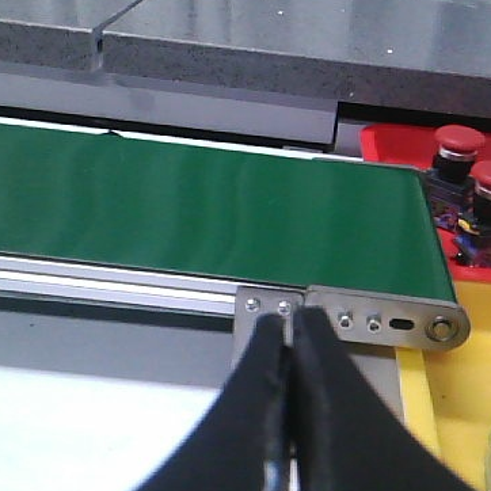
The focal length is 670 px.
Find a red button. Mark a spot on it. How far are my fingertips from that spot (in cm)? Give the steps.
Where the fingertips would meet: at (302, 364), depth ≈ 11.7 cm
Red button: at (460, 139), depth ≈ 49.9 cm
Forward = object depth − fingertip depth = 49.9 − 11.7 = 38.2 cm
Right of the fingertips ≈ 12.7 cm
Down from the fingertips ≈ -6.3 cm
Distance = √(forward² + right² + down²) = √(38.2² + 12.7² + (-6.3)²) = 40.7 cm
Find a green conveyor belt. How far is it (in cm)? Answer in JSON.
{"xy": [38, 193], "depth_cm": 38.1}
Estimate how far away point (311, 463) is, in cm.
8.0
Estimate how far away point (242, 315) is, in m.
0.329
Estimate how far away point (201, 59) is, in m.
0.600
